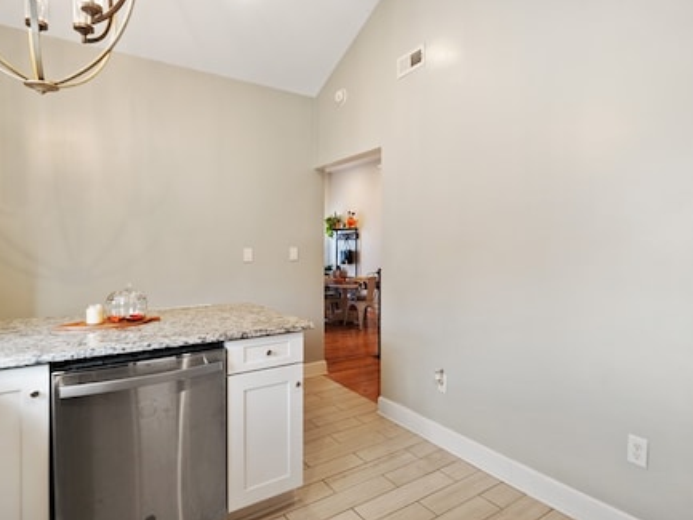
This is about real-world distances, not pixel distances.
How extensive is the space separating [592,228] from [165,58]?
132 inches

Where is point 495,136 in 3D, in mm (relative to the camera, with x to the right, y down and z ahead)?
(865, -717, 2281)

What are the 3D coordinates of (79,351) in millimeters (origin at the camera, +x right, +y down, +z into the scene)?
(-964, 327, 1499)

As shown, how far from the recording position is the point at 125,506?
162 cm

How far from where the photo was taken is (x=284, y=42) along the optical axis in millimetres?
3352

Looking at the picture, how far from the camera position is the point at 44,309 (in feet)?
9.75

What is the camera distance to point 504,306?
2.27 metres

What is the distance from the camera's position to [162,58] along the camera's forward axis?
328 centimetres

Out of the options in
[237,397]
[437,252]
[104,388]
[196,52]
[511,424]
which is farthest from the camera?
[196,52]

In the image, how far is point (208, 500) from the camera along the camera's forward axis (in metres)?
1.81

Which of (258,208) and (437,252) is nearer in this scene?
(437,252)

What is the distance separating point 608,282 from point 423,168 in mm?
1387

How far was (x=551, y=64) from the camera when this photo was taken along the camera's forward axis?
1.99 meters

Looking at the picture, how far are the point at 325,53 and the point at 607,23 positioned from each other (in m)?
2.36

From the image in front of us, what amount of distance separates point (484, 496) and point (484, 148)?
1.92 metres

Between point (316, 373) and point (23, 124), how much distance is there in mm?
3122

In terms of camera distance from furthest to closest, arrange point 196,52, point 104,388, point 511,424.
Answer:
point 196,52 > point 511,424 > point 104,388

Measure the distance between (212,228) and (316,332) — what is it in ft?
4.78

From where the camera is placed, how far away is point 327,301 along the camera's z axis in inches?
277

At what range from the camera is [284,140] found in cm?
393

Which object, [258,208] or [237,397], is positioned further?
[258,208]

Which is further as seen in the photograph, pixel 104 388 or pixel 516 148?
pixel 516 148

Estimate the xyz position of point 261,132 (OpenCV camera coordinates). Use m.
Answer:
(-0.80, -1.22, 3.81)
